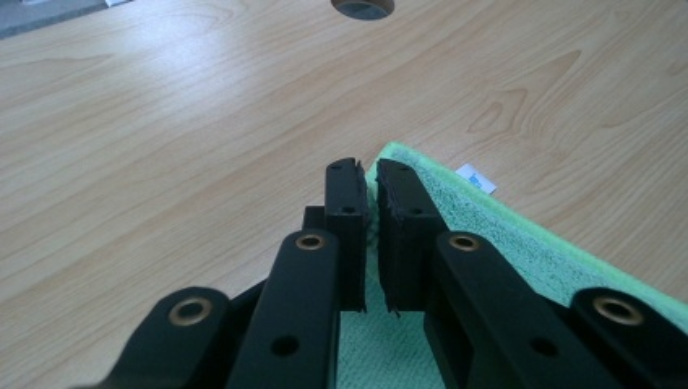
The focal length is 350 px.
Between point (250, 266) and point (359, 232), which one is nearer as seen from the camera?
point (359, 232)

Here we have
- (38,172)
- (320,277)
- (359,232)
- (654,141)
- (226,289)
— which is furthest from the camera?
(654,141)

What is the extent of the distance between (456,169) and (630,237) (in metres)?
0.095

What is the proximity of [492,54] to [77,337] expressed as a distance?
28.3 cm

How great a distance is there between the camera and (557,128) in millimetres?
216

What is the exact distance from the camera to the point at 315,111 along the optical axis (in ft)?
0.676

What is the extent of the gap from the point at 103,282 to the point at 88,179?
56 mm

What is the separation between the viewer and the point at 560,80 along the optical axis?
0.789 ft

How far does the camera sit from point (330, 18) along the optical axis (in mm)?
253

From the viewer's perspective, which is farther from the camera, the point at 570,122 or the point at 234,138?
the point at 570,122

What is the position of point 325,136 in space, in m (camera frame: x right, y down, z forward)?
(-0.011, -0.032, 0.197)

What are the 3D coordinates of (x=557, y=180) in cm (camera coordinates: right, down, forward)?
(11.9, -0.8, 19.6)

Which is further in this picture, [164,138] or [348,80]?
[348,80]

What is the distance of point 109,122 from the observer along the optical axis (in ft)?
0.622

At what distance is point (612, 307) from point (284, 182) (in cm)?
14.3

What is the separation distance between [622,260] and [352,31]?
8.32 inches

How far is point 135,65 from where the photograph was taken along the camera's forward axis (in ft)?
0.698

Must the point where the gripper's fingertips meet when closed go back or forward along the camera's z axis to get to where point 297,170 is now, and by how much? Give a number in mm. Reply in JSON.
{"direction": "forward", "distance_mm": 72}

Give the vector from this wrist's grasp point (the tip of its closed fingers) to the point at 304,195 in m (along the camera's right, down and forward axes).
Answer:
(-0.030, -0.002, 0.065)

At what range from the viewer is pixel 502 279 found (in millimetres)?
66

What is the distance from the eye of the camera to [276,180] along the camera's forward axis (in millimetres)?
180

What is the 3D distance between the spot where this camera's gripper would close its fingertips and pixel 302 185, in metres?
0.075

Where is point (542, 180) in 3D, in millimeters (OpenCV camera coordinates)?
(110, -8, 195)

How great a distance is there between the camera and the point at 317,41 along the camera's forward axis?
0.782 feet

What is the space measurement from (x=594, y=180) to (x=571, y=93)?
72 millimetres

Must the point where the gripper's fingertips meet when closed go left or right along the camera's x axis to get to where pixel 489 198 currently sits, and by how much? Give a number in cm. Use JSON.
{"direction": "right", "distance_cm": 6.1}

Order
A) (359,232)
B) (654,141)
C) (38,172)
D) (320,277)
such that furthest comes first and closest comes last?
(654,141) > (38,172) > (359,232) > (320,277)
